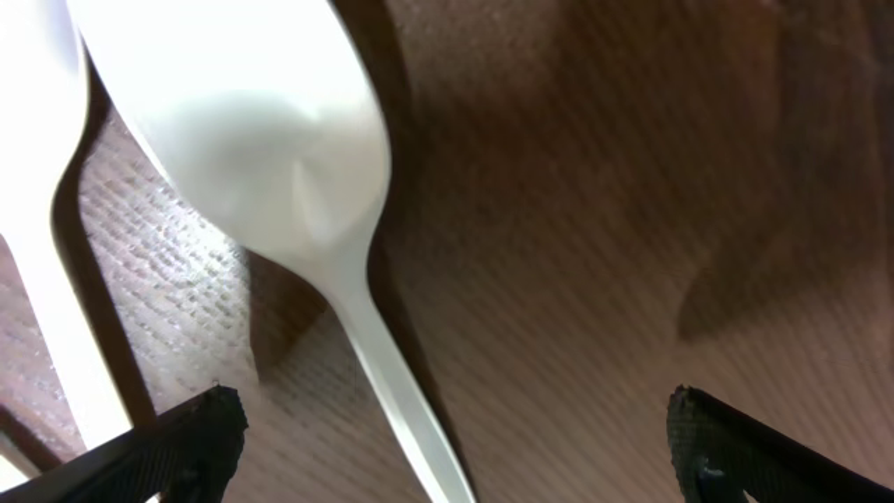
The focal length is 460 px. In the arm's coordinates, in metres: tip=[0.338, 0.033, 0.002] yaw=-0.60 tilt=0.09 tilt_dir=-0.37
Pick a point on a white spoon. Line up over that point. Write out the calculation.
White spoon: at (233, 77)
Spot straight below the gripper: (442, 370)
Offset right in the image ≈ -0.035 m
Offset up in the image ≈ 0.065 m
Image right, in the arm's axes = (cos(yaw), sin(yaw)) = (cos(-0.60), sin(-0.60)) = (0.825, -0.565)
Image up, in the arm's axes = (-sin(yaw), cos(yaw)) = (0.565, 0.825)
Move = offset right × image right + offset up × image up = -0.035 × (0.825, -0.565) + 0.065 × (0.565, 0.825) = (0.008, 0.073) m
Goal = tip + move = (0.338, 0.033) + (0.008, 0.073) = (0.346, 0.106) m
Length of the move = √(0.008² + 0.073²) = 0.073 m
Lined up before the move (within 0.02 m)? 0.073 ≥ 0.02, so no
